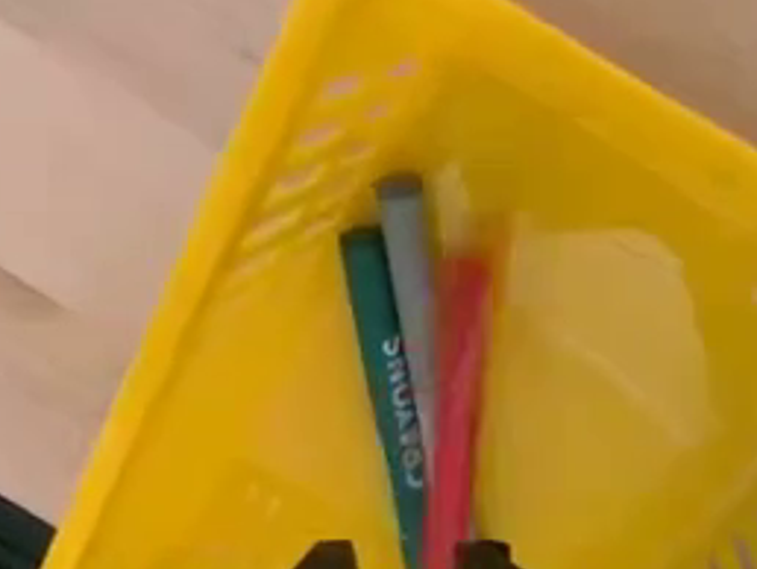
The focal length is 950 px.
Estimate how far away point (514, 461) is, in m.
0.182
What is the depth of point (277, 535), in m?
0.207
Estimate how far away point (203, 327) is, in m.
0.132
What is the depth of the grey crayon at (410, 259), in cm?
16.9
